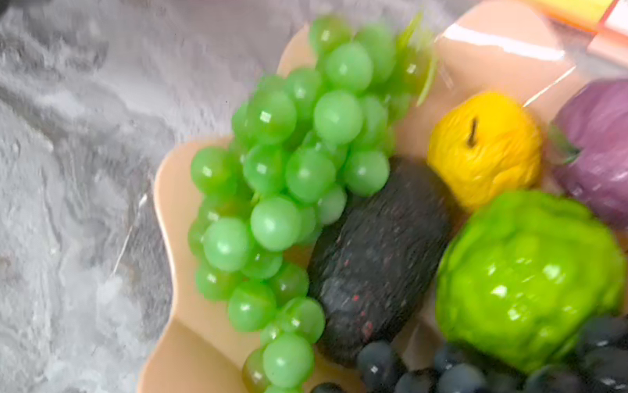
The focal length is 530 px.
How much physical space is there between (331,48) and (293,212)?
6.7 centimetres

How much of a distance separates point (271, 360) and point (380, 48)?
0.394ft

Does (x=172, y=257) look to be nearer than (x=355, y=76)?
No

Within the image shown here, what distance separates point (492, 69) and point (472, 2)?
0.118m

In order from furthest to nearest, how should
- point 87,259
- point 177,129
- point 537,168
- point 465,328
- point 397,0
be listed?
1. point 397,0
2. point 177,129
3. point 87,259
4. point 537,168
5. point 465,328

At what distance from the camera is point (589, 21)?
324 mm

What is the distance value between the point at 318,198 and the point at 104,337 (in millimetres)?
142

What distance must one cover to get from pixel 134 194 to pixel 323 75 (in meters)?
0.153

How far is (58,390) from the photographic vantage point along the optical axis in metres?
0.253

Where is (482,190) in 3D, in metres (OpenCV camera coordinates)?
(0.069, -0.002, 0.216)

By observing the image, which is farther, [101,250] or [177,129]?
[177,129]

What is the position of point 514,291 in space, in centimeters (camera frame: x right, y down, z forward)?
(7.0, 3.1, 17.9)

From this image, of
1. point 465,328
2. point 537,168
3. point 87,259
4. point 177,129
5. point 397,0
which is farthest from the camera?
point 397,0

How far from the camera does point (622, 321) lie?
6.49 inches

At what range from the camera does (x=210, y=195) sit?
8.18 inches

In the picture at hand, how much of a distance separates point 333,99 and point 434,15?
197mm

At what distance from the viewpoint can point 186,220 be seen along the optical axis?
0.231m

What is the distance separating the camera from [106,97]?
350 millimetres

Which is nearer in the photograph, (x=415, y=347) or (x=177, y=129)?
(x=415, y=347)

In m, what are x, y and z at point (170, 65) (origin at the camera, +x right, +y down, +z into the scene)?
(-0.094, -0.080, 0.359)

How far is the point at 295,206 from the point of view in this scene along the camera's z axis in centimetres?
19.3

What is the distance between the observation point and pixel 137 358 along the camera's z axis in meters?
0.257

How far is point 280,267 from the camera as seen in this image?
20.4cm
